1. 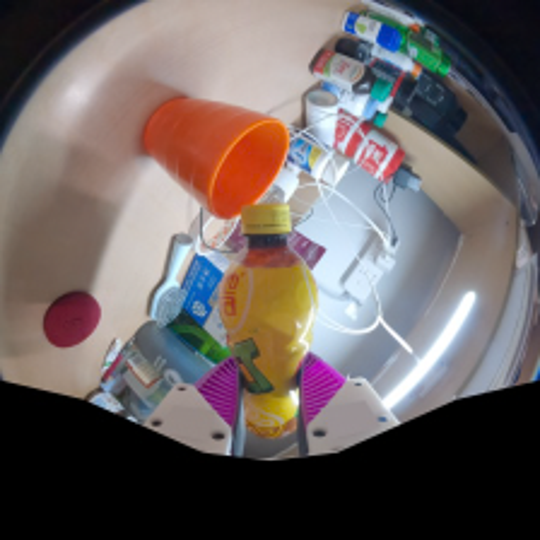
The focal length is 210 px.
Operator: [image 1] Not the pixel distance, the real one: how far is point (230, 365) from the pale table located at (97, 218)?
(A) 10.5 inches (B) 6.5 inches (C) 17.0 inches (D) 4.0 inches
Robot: B
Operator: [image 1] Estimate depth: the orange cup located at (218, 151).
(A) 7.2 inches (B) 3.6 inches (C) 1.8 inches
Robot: B
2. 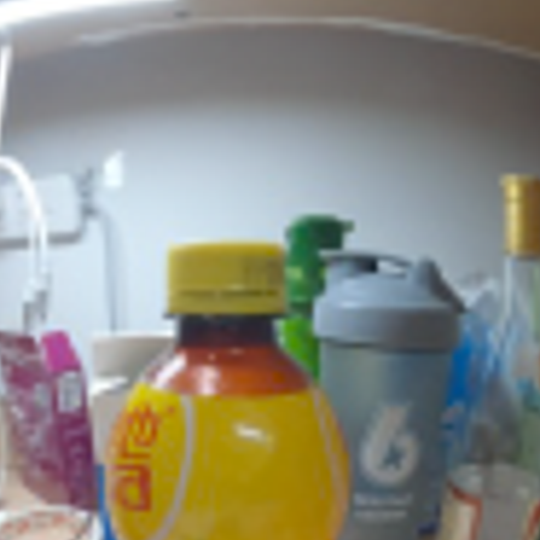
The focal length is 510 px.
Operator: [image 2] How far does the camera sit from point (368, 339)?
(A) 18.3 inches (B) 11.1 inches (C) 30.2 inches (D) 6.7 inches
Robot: B
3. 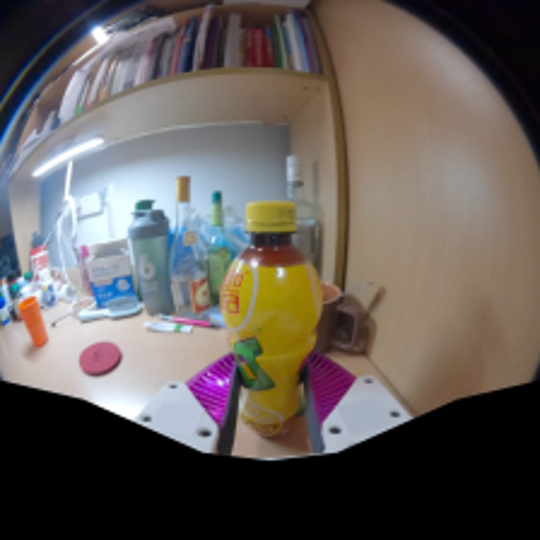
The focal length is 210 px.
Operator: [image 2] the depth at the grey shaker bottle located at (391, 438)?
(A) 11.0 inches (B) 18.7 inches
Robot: A
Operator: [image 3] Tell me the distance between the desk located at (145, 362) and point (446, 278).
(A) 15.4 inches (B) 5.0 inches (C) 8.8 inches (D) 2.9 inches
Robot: A
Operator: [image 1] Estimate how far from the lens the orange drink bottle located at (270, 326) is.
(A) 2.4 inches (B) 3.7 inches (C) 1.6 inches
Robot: B
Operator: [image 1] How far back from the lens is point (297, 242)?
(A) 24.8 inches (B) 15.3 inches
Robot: B
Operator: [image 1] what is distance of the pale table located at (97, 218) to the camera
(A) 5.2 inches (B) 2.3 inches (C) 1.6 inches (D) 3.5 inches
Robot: A
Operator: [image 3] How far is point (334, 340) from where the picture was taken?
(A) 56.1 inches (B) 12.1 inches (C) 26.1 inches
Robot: B
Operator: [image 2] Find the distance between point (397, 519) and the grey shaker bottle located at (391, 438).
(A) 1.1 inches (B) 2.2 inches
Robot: B
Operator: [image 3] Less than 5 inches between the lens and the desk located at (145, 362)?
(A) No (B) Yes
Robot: A
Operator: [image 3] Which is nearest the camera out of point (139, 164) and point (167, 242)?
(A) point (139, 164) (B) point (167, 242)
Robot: B
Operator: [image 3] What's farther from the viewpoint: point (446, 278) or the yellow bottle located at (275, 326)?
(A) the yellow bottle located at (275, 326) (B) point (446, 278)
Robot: B
